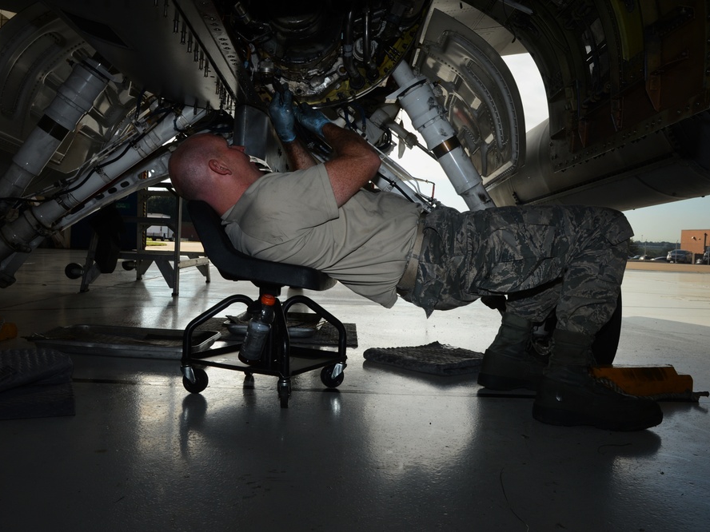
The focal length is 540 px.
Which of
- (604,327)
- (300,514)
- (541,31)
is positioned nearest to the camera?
(300,514)

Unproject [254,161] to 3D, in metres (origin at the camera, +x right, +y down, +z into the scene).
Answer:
(-0.41, -0.42, 2.18)

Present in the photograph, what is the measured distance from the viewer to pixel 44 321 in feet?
10.9

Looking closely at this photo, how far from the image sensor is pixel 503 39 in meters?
4.19

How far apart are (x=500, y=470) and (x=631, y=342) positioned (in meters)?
2.45

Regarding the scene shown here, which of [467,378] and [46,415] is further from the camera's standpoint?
[467,378]

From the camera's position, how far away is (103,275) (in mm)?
7104

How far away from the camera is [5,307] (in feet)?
12.7

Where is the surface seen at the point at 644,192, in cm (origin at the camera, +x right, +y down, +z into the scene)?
(150, -38, 278)

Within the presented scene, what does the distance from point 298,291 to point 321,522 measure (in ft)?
14.8

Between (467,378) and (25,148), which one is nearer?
(467,378)

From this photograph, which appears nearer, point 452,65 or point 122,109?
point 452,65

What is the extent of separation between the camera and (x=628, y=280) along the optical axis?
10.3 m

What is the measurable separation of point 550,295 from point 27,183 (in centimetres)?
269

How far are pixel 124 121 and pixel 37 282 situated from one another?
2828 mm

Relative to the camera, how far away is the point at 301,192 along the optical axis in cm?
166

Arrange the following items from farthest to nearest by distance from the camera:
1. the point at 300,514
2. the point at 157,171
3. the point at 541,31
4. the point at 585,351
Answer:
the point at 157,171 > the point at 541,31 > the point at 585,351 > the point at 300,514

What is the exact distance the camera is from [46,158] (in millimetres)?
2859

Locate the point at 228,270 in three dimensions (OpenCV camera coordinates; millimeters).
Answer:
(-410, 14, 1737)

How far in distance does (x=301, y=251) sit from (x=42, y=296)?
378cm

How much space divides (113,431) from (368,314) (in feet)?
9.36

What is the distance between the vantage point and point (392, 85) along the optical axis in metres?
2.93

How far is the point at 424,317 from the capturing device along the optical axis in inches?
165
